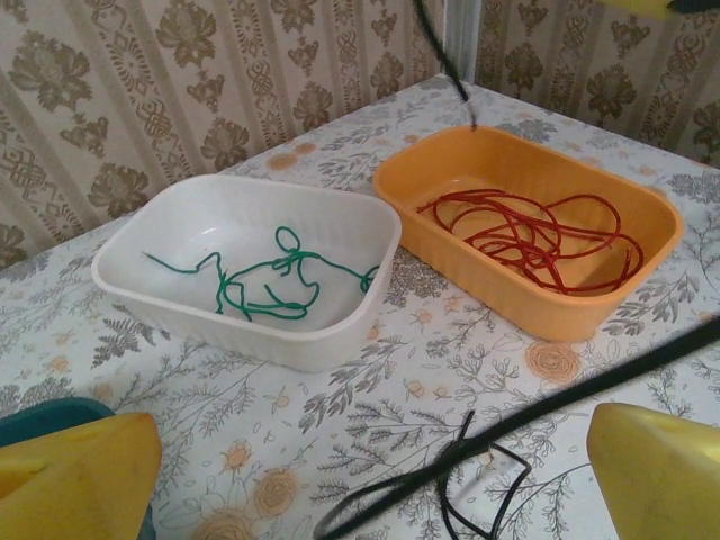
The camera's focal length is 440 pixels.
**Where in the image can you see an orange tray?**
[551, 316]

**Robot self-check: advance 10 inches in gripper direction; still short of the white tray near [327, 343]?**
no

